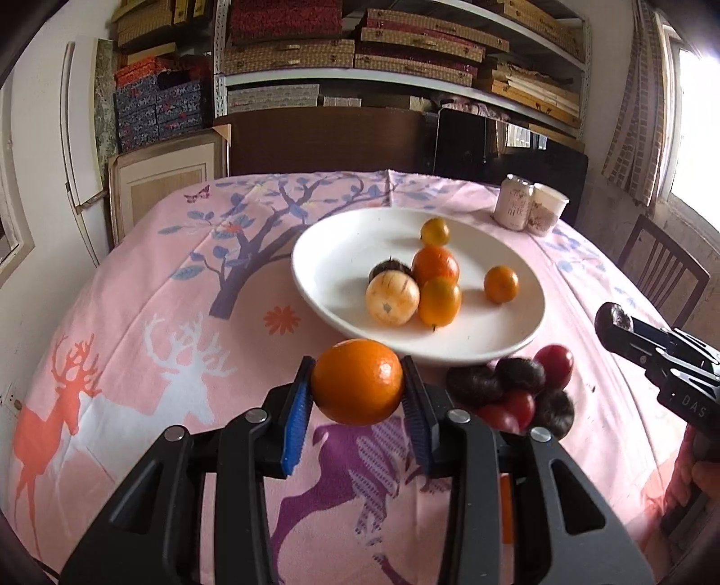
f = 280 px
Tell me how far it is between the round orange tangerine near x=357, y=381 and the pink patterned tablecloth near x=148, y=315. 23.5 cm.
Tell me how far it is between the wide white ceramic plate near x=324, y=252 and the point at x=524, y=402. 23.2 cm.
Tell me how far it is between the point at x=458, y=209 and the point at x=354, y=256. 26.6 cm.
Tell me how far it is between the point at x=428, y=98 and the point at x=458, y=87. 17.3 cm.
Tell me how far it is between the point at x=263, y=382 and the point at x=234, y=263. 16.2 cm.
How far from the camera would you say the point at x=234, y=263 is? 29.2 cm.
When you look at this photo, can you tell me which of the two, the round orange tangerine near x=357, y=381 or the wide white ceramic plate near x=324, y=252, is positioned farther away from the camera that took it? The wide white ceramic plate.
